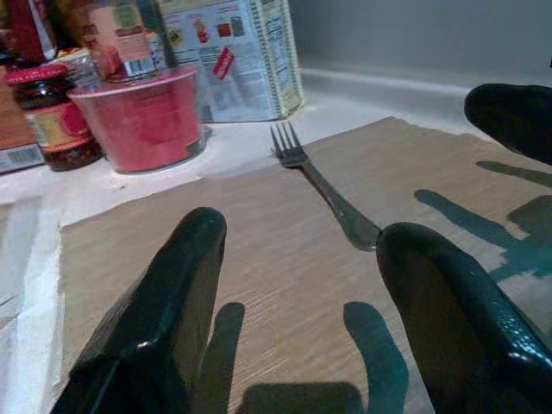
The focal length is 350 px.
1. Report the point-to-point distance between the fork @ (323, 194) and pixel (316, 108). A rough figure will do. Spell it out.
twenty-five centimetres
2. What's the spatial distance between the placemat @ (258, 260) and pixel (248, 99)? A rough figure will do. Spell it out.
twenty-nine centimetres
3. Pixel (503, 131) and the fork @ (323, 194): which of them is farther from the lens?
the fork @ (323, 194)
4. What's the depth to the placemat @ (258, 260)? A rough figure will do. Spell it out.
twenty centimetres
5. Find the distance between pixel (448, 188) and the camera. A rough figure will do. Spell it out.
twenty-four centimetres
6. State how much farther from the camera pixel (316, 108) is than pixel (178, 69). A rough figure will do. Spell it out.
ten centimetres
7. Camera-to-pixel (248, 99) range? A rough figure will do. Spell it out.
forty-four centimetres
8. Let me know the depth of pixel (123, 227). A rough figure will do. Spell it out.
twenty-six centimetres
